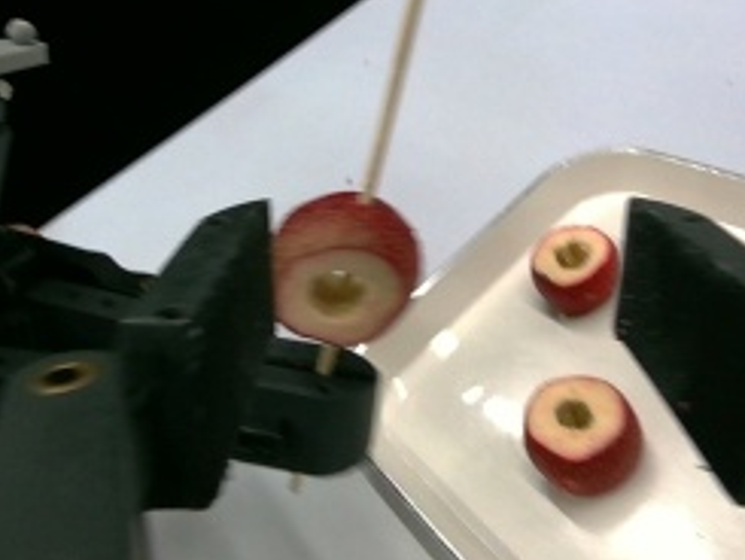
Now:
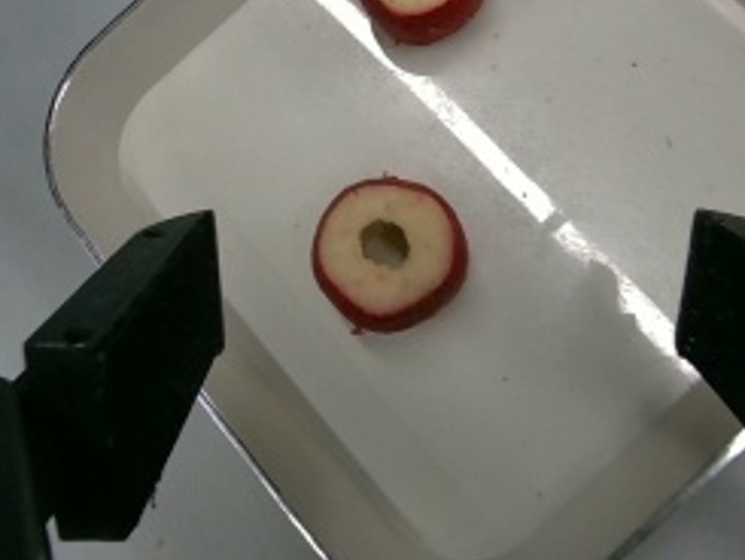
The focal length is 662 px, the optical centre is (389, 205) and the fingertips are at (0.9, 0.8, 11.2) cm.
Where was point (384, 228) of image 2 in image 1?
[571, 406]
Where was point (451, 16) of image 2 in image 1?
[600, 285]
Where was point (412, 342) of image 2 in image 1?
[611, 513]
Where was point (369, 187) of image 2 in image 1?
[557, 381]
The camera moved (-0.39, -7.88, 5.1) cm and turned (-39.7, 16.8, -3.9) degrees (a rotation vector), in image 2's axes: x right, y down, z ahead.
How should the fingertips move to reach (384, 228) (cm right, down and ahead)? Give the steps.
Same point in image 1: (571, 406)
Lens distortion: small
Corrected for the turn = (571, 406) rotated by (39.7, -16.8, 3.9) degrees = (370, -70)
Disparity in y = -70 - 228 = -298 px
Pixels from centre = -70 - 205 = -275 px
Depth = (focal length × move down - pixels from centre × move ahead) / disparity = (662 × (-7.88) - (-275) × 5.1) / (-298) = (-5216.56 - (-1402.5)) / (-298) = -3814.06 / (-298) = 12.8 cm
Right of the camera = (x - centre x) × depth / focal length = (384 - 389) × 12.8 / 662 = -0.1 cm
Down from the camera = (y - centre y) × depth / focal length = (228 - 205) × 12.8 / 662 = 0.4 cm
From the fingertips = (right, down, depth) - fingertips = (-0.1, 0.4, 12.8) - (0.9, 0.8, 11.2) = (-1.0, -0.4, 1.6) cm
Is that point where the fingertips would close? no
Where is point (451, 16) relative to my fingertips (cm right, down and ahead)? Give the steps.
Same point in image 1: (600, 285)
Lens distortion: small
Corrected for the turn = (600, 285) rotated by (39.7, -16.8, 3.9) degrees = (420, -206)
Disparity in y = -206 - 16 = -222 px
Pixels from centre = -206 - 205 = -411 px
Depth = (focal length × move down - pixels from centre × move ahead) / disparity = (662 × (-7.88) - (-411) × 5.1) / (-222) = (-5216.56 - (-2096.1)) / (-222) = -3120.46 / (-222) = 14.1 cm
Right of the camera = (x - centre x) × depth / focal length = (451 - 389) × 14.1 / 662 = 1.3 cm
Down from the camera = (y - centre y) × depth / focal length = (16 - 205) × 14.1 / 662 = -4.0 cm
From the fingertips = (right, down, depth) - fingertips = (1.3, -4.0, 14.1) - (0.9, 0.8, 11.2) = (0.4, -4.8, 2.9) cm
Is that point where the fingertips would close? no
